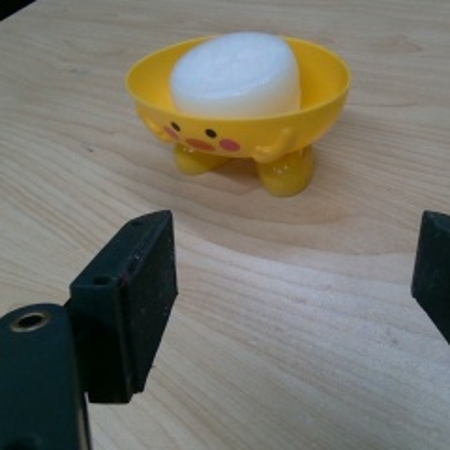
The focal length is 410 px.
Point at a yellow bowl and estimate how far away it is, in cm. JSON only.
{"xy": [272, 139], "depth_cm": 18.6}
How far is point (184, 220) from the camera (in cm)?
22.5
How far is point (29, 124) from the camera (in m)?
0.33
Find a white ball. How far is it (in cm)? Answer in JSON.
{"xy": [233, 79], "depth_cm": 18.8}
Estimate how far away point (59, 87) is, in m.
0.36
